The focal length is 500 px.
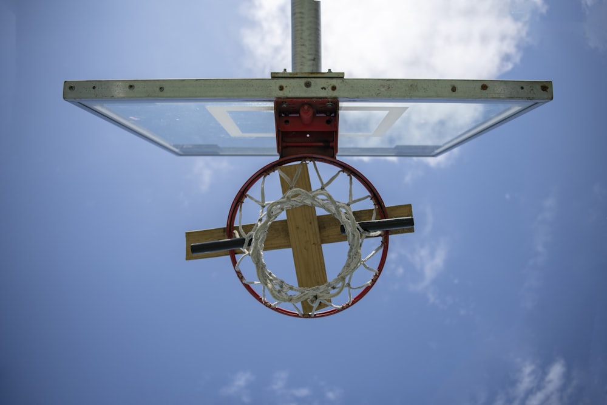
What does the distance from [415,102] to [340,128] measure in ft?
2.11

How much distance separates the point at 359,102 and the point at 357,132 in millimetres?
569

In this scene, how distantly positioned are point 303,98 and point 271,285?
109 centimetres

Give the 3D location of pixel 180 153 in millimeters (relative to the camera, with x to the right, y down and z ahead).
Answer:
(-839, -332, 3447)

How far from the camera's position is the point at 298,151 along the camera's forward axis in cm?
288

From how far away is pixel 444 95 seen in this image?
96.3 inches

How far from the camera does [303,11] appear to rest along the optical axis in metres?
2.98

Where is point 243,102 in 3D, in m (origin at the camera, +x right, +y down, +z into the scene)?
(-0.31, -0.51, 2.59)

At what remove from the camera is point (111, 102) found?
99.2 inches

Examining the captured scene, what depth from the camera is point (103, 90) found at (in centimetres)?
245

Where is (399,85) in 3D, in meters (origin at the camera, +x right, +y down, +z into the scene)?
(0.47, -0.56, 2.45)

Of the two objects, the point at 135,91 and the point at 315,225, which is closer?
the point at 135,91

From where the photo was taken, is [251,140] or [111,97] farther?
[251,140]

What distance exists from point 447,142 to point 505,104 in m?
0.73

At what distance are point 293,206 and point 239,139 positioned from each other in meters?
0.71

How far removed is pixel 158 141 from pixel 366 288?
158 cm

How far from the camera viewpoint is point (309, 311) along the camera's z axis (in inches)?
129

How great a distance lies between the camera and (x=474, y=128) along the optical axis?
300 cm

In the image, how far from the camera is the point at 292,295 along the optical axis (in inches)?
112

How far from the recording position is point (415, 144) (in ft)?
10.9

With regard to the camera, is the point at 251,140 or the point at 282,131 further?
the point at 251,140
